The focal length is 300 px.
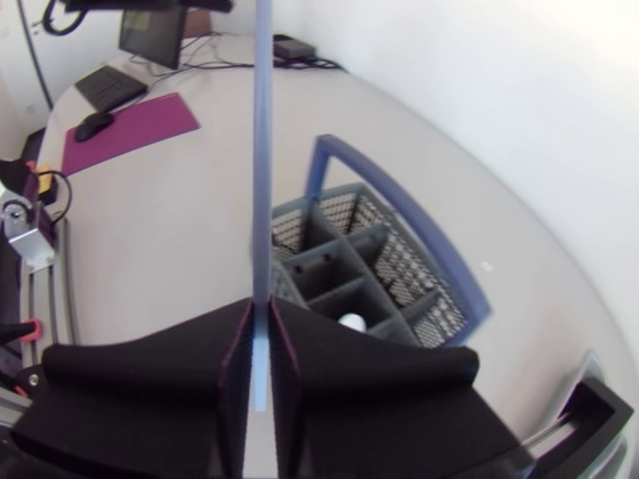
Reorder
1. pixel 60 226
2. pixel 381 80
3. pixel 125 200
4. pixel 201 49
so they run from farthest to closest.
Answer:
pixel 201 49 > pixel 381 80 > pixel 125 200 > pixel 60 226

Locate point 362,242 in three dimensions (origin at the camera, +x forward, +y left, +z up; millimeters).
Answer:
(344, -50, -4)

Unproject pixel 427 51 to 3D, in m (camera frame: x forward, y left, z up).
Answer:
(0.654, -0.311, 0.483)

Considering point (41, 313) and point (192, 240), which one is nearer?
point (41, 313)

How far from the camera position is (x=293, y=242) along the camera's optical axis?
0.376 metres

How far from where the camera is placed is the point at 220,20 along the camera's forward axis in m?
1.529

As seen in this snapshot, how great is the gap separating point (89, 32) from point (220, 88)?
2066mm

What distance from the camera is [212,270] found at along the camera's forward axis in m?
0.401

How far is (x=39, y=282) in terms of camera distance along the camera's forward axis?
0.947ft

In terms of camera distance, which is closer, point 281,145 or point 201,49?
point 281,145

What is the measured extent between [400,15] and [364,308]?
790 mm

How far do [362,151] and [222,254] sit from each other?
14.80 inches

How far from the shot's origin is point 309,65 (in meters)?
0.917

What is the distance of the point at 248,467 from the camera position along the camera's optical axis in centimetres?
25.3

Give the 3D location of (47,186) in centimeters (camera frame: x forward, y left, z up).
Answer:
(40.0, 51.6, 9.7)

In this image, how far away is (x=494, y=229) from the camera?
1.750 ft

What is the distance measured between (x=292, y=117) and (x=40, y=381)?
0.711 m

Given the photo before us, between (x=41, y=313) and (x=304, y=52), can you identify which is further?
(x=304, y=52)

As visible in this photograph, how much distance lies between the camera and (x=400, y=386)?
0.146ft

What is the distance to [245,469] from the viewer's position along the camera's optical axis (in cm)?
25.1

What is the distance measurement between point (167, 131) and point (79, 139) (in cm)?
24.6

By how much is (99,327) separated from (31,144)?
273.8 centimetres

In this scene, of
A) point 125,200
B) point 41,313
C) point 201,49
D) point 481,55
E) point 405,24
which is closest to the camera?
point 41,313
